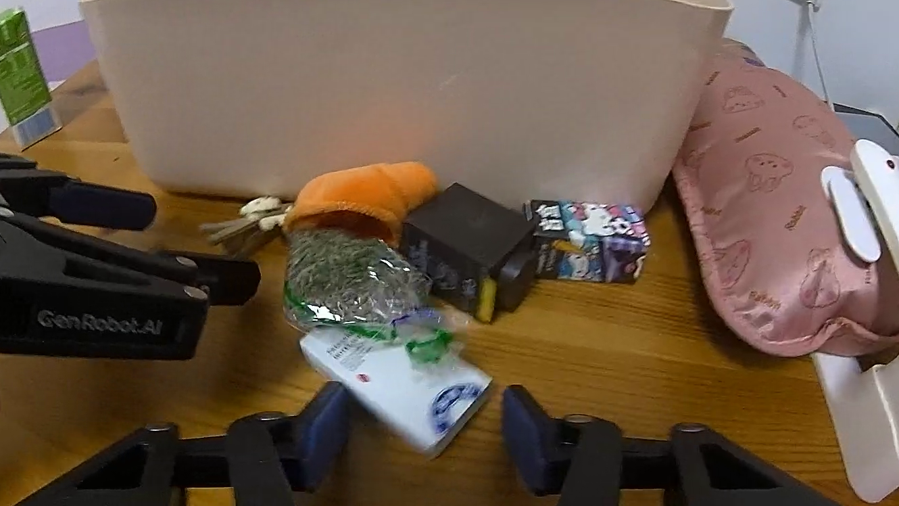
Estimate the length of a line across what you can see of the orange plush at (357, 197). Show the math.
True span ≈ 4.6 cm
Edge pixels: (301, 190), (419, 205)
Span in pixels = √((419 - 301)² + (205 - 190)²) = 119 px
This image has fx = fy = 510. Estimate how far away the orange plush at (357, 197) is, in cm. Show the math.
Distance from the camera = focal length × true span / span in pixels = 510 × 4.6 / 119 = 19.7 cm
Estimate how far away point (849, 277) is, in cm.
15.0
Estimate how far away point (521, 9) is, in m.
0.15
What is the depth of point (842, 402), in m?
0.16
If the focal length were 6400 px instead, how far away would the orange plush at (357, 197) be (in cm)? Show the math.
Distance from the camera = focal length × true span / span in pixels = 6400 × 4.6 / 119 = 247.4 cm
